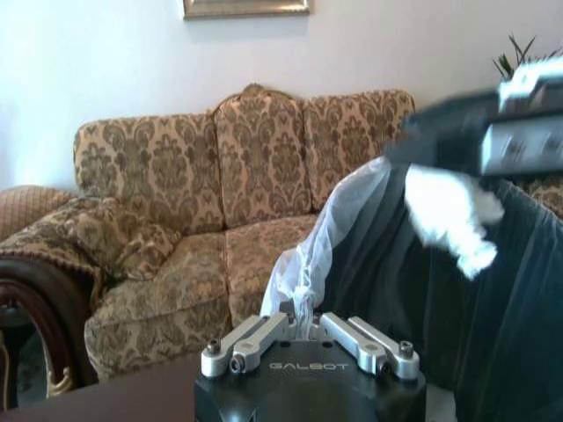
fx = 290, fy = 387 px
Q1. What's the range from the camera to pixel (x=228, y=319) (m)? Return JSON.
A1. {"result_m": 1.14}

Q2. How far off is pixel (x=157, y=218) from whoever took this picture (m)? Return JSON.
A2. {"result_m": 1.57}

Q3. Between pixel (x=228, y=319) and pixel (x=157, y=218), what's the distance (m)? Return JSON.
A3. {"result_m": 0.70}

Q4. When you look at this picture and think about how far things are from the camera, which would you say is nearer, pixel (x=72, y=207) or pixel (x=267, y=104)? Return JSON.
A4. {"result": "pixel (x=72, y=207)"}

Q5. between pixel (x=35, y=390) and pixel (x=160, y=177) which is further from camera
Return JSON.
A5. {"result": "pixel (x=160, y=177)"}

